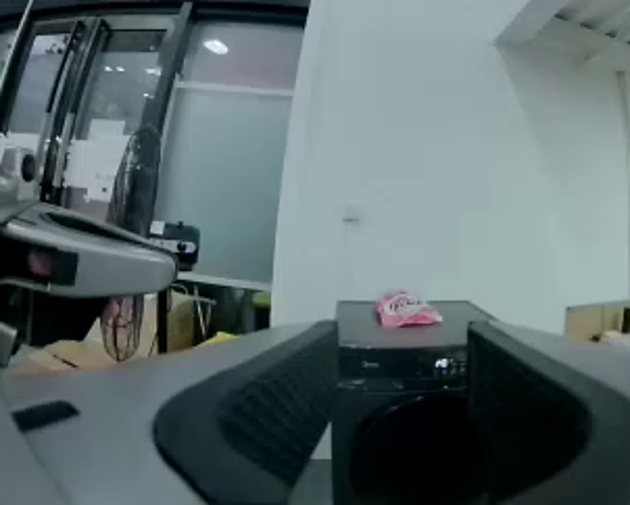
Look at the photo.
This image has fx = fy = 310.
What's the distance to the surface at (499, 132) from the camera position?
About 1.495 meters from the camera.

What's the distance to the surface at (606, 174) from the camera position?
About 1.461 meters from the camera.

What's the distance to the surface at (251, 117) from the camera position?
About 1.938 meters from the camera.

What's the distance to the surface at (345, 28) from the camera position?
About 1.500 meters from the camera.

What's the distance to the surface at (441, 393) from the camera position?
About 0.874 meters from the camera.

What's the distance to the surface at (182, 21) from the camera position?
About 1.836 meters from the camera.

